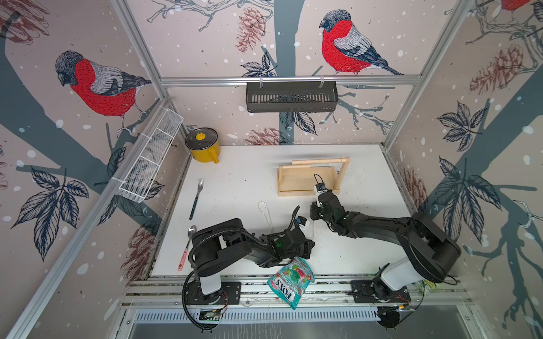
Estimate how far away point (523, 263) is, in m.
0.555
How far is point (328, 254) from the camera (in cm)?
84.3
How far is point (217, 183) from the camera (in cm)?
105.7
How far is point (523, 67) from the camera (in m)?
0.529
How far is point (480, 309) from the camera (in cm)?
71.5
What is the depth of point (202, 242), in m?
0.478
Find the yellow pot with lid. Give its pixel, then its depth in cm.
(204, 144), 107.7 cm
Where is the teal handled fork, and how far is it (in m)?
(200, 181), 1.055 m
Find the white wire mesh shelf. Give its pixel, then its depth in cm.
(137, 183), 80.1 cm
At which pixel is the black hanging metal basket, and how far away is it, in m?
(273, 97), 1.077 m
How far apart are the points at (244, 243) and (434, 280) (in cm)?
42.6
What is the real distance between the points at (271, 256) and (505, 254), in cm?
68.5
